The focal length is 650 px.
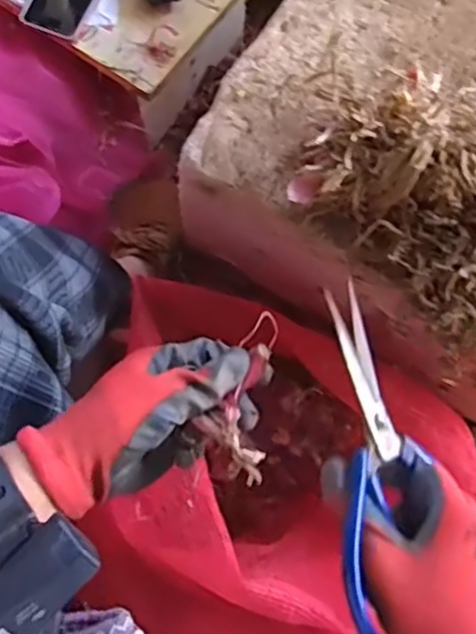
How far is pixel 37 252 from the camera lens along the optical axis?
0.526m

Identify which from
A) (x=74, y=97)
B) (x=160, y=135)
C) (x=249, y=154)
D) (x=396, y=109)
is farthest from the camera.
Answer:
(x=160, y=135)

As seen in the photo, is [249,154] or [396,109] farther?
[249,154]

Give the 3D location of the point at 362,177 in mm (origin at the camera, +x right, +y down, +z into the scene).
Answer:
(101, -114, 528)

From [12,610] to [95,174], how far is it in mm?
587

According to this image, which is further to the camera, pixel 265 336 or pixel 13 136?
pixel 13 136

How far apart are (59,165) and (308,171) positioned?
1.327ft

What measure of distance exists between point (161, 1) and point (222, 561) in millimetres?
643

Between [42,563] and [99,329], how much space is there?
1.049 ft

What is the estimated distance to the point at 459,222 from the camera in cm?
51.1

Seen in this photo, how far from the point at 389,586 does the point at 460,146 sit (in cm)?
31.5

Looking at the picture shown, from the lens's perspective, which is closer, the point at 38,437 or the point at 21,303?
the point at 38,437

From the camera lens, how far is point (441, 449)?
0.611 m

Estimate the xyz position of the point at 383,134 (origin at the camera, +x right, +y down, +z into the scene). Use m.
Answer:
(0.115, -0.145, 0.511)

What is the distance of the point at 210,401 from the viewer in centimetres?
40.4

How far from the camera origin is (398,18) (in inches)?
25.15

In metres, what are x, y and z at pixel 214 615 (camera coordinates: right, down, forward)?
(-0.025, 0.294, 0.697)

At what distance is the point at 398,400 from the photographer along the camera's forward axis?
640 millimetres

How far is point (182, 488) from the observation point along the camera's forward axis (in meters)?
0.587

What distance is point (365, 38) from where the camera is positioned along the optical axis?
63.3cm

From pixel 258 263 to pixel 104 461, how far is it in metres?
0.423

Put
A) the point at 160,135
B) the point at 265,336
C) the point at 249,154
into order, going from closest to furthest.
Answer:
the point at 265,336
the point at 249,154
the point at 160,135

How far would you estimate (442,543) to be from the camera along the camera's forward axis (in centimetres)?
36.9
